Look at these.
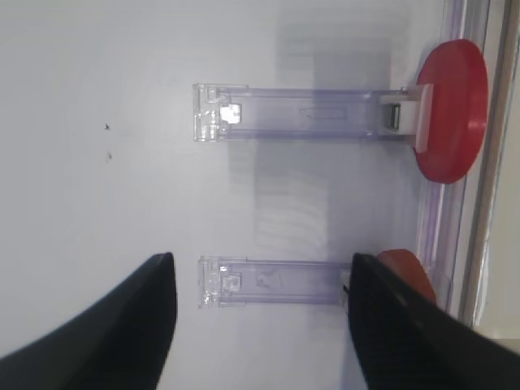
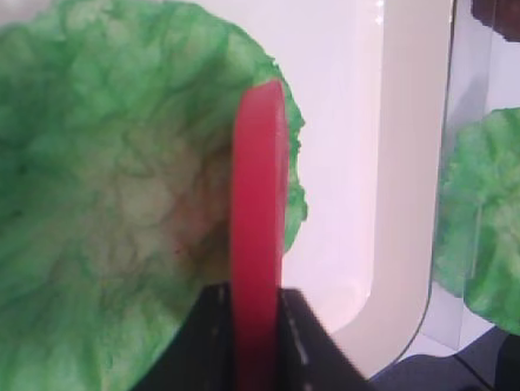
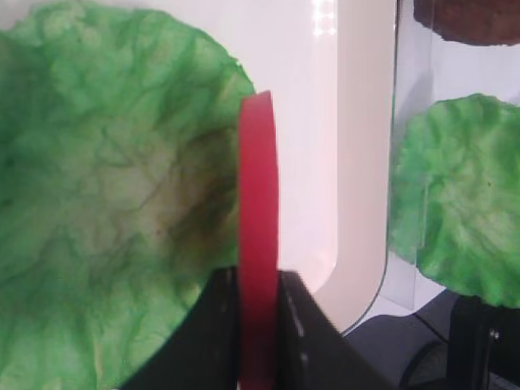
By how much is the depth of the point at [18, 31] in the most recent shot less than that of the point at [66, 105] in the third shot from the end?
15.9 cm
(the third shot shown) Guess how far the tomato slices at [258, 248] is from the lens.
10.6 cm
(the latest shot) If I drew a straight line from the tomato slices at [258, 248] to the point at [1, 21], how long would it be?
9.4 cm
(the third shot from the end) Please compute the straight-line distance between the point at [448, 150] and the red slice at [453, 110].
2.1 cm
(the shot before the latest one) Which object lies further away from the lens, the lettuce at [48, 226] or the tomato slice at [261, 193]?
the lettuce
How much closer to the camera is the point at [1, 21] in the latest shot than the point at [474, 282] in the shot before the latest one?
17.2 cm
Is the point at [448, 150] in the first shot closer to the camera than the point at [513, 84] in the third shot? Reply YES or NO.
YES
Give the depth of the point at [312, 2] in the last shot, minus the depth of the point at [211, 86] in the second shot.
5.4 cm
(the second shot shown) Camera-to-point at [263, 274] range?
10.1 cm
